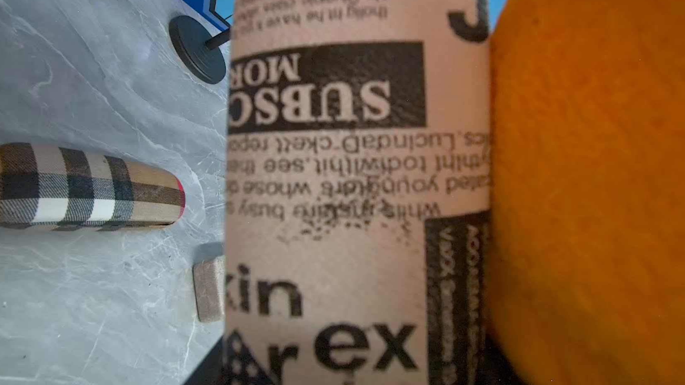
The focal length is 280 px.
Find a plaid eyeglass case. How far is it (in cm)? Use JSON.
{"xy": [73, 188], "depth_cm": 21.6}
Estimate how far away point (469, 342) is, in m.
0.06
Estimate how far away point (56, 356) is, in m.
0.20
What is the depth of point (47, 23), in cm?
27.8
